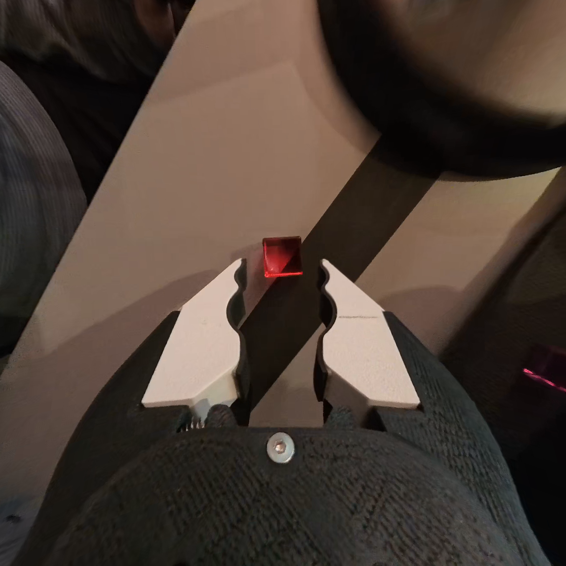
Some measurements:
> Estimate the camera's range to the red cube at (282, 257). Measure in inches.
6.1 in
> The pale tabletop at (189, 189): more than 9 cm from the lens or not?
yes
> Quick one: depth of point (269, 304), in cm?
18.0 cm
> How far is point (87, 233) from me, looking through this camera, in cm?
17.6 cm
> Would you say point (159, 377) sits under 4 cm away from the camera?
no
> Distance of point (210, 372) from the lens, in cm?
7.0 cm
